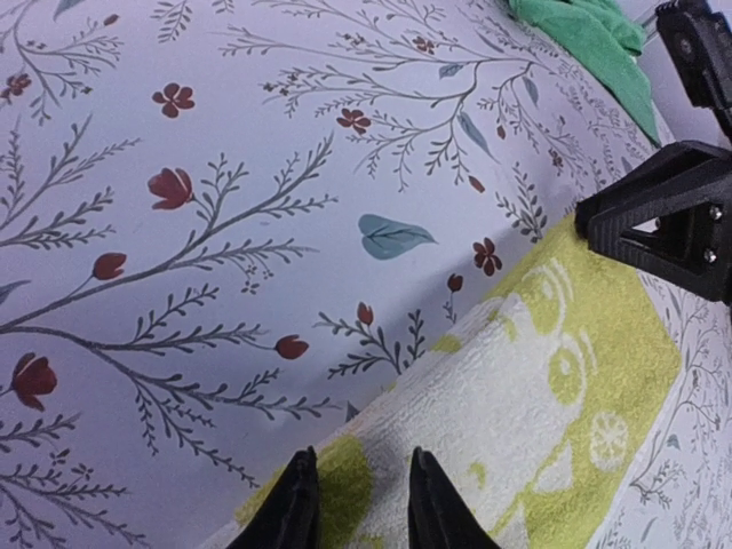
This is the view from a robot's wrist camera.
> How far forward of the tool tip is the towel @ x=572, y=378, along the tool axis? Answer in a sentence.
The approach-axis offset between the TCP and the towel @ x=572, y=378 is 48 mm.
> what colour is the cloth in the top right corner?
it's green.
> how much to nudge the hand left or right for the towel @ x=572, y=378
Answer in a sentence.
The lateral shift required before the jaws line up with the towel @ x=572, y=378 is 87 mm to the right.
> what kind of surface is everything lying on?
a pale floral-patterned cloth or sheet
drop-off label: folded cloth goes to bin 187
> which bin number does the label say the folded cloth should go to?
bin 187
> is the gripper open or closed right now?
can't tell for sure
